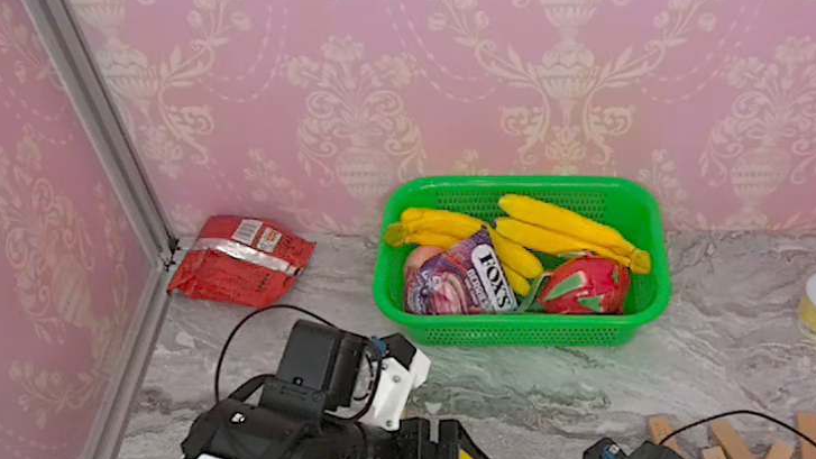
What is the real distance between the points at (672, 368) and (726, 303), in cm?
14.4
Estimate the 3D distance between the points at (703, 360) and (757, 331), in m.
0.094
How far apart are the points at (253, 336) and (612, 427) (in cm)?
49.5
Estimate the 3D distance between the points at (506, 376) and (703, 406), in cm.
25.2
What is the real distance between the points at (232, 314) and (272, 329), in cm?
6.3
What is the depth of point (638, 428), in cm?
102.9
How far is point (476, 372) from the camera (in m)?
1.086
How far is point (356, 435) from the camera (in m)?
0.677
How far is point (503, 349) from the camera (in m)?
1.105
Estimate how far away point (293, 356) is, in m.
0.629
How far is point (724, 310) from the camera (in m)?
1.152
